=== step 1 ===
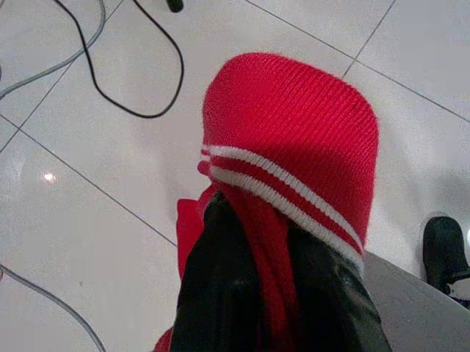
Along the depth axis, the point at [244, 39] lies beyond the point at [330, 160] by 0.635m.
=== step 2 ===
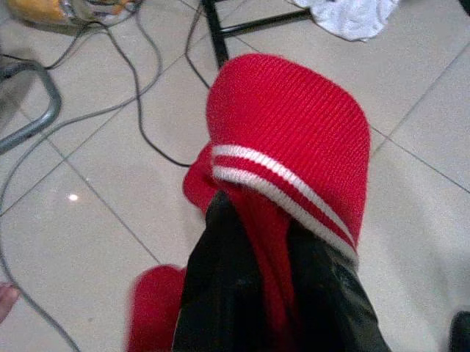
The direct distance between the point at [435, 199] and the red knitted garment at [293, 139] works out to 0.732m.
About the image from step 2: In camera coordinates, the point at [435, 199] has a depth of 0.654m.
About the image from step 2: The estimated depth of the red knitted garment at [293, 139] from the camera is 0.063m.
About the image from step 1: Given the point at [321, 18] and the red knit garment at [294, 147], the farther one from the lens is the point at [321, 18].
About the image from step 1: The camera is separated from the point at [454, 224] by 0.590m.
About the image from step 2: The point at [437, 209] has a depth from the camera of 0.647m.
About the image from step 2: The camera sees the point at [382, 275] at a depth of 0.617m.
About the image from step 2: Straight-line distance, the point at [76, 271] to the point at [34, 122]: 0.419m.
